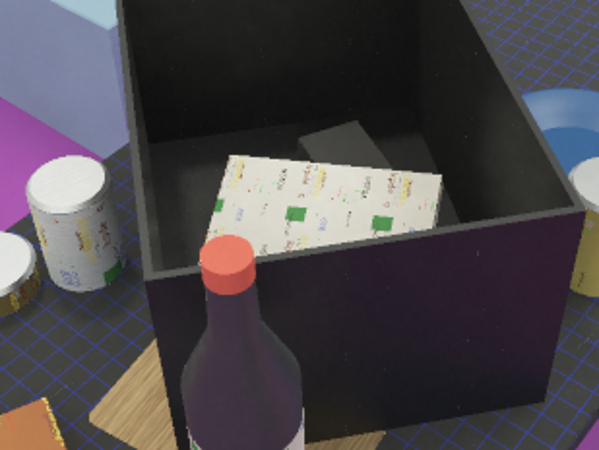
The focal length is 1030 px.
Checking the bottle at pixel (x=245, y=421) against the spot at (x=190, y=90), the one with less depth is the bottle at pixel (x=245, y=421).
Of the pair the spot at (x=458, y=14) and the spot at (x=326, y=43), the one farther out is the spot at (x=326, y=43).
distance from the spot at (x=68, y=262) to the bottle at pixel (x=245, y=421) is roughly 35.6 cm
The segment joining the spot at (x=506, y=57) and the spot at (x=326, y=43) has a length of 25.7 cm.
